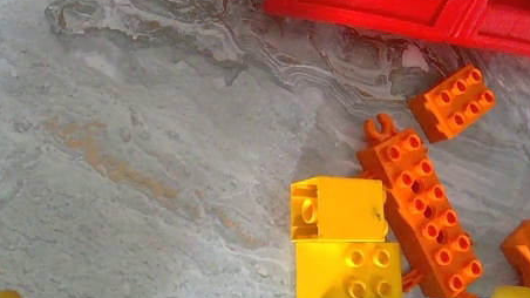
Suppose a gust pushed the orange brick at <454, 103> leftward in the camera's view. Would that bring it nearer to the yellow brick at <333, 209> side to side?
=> yes
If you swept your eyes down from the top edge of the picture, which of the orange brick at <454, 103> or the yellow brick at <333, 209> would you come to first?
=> the orange brick
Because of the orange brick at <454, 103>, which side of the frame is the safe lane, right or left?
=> left
